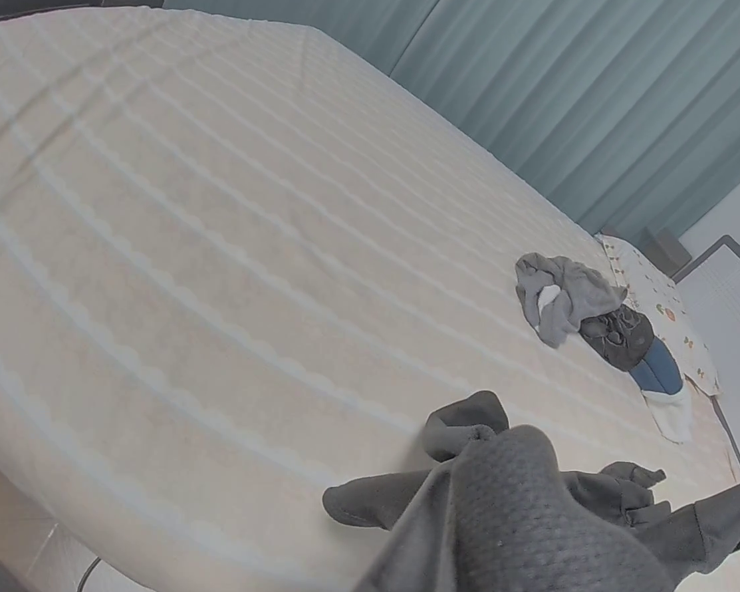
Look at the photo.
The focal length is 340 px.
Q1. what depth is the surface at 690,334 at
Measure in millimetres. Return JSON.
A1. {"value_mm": 759}

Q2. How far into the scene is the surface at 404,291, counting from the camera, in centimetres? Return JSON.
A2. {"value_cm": 45.4}

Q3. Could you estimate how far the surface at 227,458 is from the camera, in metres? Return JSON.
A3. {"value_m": 0.244}

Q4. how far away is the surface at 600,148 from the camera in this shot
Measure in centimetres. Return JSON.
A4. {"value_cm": 129.2}

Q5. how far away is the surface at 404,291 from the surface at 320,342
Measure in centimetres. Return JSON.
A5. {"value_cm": 15.0}

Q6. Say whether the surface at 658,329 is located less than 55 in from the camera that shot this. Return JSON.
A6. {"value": true}

